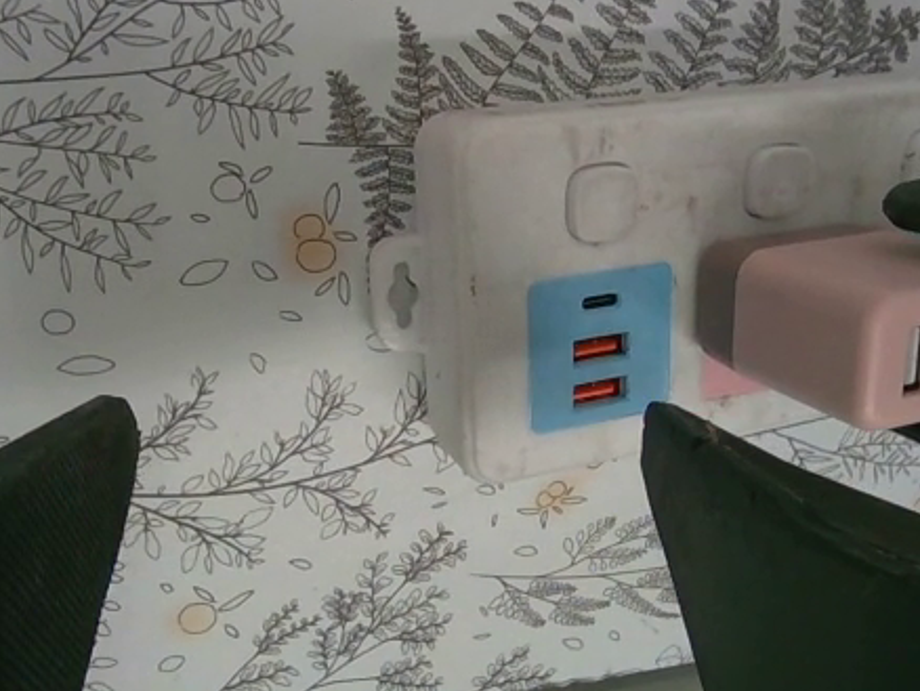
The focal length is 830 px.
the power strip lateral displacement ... Right: 30 mm
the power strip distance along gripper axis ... 39 mm
